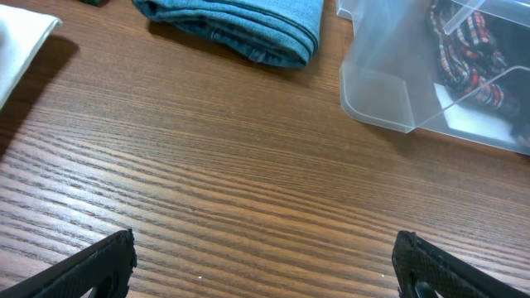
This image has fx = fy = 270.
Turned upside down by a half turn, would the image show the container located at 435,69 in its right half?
No.
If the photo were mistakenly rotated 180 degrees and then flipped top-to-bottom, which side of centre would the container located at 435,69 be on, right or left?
Left.
